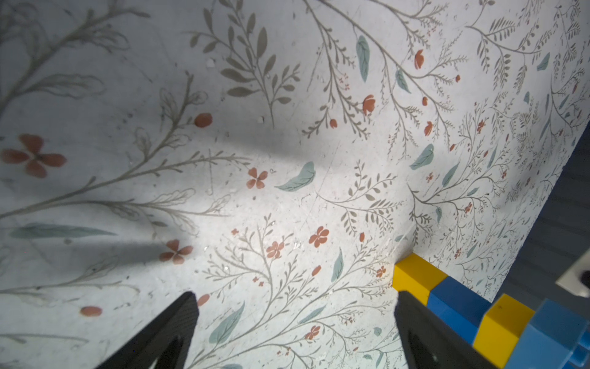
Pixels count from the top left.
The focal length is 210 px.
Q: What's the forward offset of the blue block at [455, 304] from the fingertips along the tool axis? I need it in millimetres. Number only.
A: 53
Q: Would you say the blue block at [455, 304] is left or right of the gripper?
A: right
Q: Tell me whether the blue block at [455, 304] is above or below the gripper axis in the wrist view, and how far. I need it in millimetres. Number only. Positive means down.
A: 80
